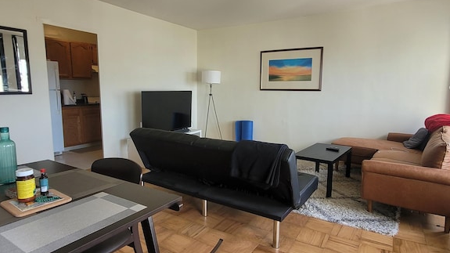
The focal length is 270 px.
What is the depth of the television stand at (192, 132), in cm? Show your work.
Opposite edges: (185, 132), (201, 136)
Actual size ≈ 33.7 cm
Size in pixels = sqrt((201 - 185)^2 + (136 - 132)^2) = 16 px
Distance from the camera = focal length * actual size / size in pixels = 270 * 33.7 / 16 = 568.7 cm
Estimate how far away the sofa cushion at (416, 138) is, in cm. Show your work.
Opposite edges: (406, 148), (428, 130)
Actual size ≈ 36.9 cm
Size in pixels = sqrt((428 - 406)^2 + (148 - 130)^2) = 28 px
Distance from the camera = focal length * actual size / size in pixels = 270 * 36.9 / 28 = 355.8 cm
